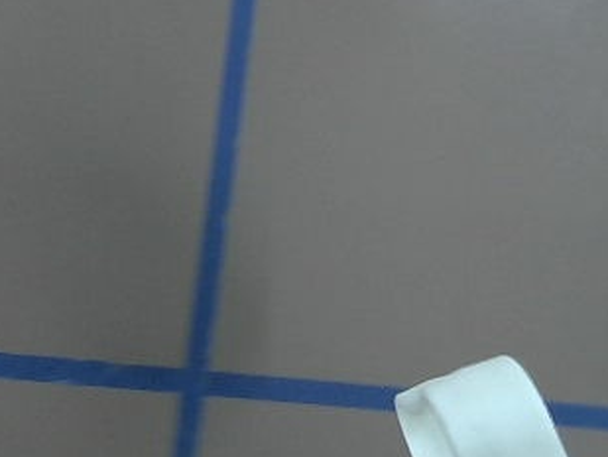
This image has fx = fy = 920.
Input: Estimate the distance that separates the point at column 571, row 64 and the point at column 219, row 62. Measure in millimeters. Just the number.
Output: 158
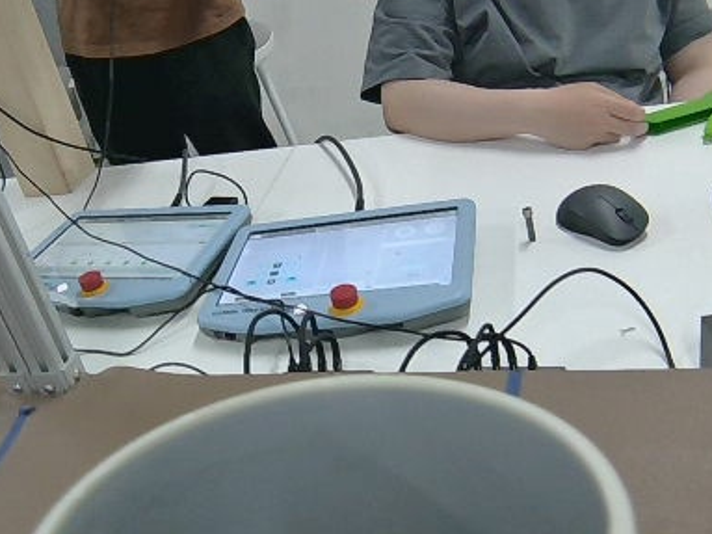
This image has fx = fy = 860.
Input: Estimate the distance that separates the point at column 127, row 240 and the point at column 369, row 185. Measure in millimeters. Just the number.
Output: 338
